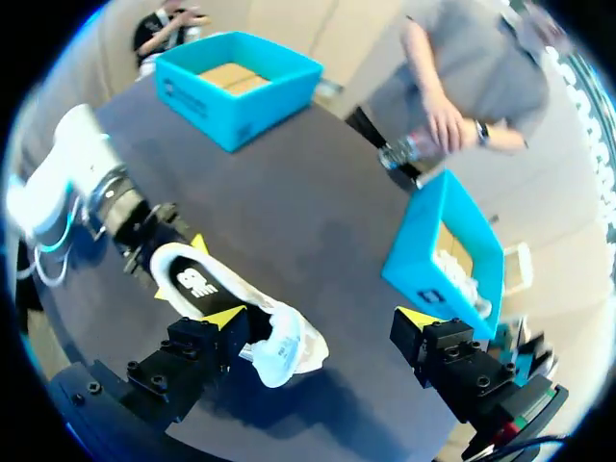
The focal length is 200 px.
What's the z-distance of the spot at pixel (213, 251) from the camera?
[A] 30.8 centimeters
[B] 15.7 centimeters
A

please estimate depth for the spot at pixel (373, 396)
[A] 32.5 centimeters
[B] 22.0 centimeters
A

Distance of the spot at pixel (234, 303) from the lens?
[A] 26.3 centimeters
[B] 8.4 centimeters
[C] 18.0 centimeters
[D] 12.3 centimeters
A

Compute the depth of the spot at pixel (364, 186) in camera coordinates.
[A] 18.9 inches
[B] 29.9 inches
A

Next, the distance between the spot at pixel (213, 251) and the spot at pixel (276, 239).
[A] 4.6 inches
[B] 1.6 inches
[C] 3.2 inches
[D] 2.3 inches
A

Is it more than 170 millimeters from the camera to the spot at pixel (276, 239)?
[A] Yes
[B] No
A

